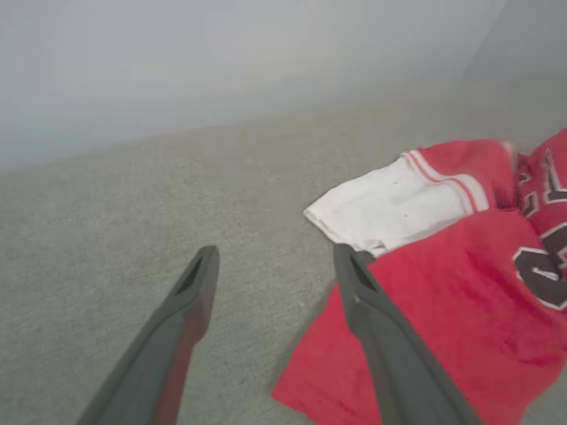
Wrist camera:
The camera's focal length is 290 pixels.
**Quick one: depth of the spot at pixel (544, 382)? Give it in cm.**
18.1 centimeters

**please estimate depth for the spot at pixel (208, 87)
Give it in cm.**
39.2 centimeters

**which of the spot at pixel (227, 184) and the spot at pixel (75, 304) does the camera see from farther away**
The spot at pixel (227, 184)

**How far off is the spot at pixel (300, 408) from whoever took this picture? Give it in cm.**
16.7 centimeters

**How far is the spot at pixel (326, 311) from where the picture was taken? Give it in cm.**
19.6 centimeters

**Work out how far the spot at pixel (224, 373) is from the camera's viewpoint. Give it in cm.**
17.9 centimeters

